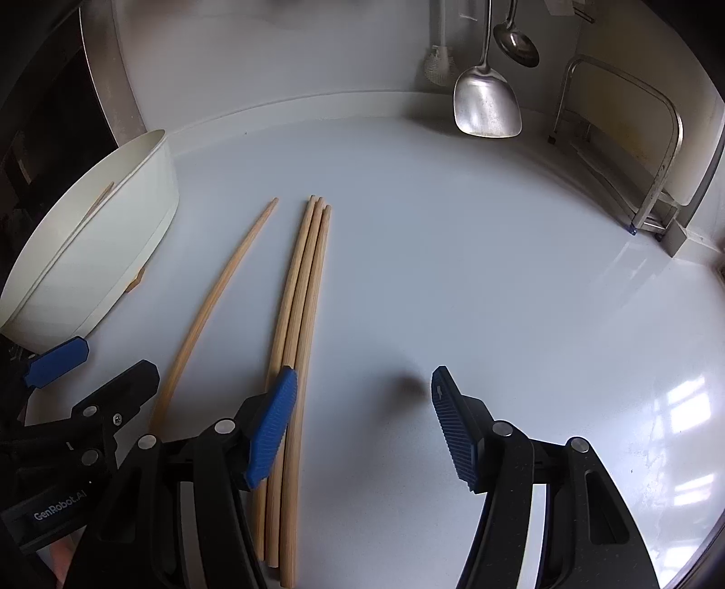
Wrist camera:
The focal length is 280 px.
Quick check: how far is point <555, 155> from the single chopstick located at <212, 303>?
approx. 43.1 cm
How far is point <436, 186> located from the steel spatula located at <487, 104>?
approx. 15.5 cm
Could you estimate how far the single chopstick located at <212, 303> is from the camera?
approx. 15.7 cm
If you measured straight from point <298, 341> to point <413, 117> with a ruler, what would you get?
approx. 35.5 cm
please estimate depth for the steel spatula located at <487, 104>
approx. 23.4 cm
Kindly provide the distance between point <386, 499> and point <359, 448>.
approx. 2.7 cm
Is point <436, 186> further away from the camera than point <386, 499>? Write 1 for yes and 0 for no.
1
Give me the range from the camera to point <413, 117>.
approx. 32.2 cm
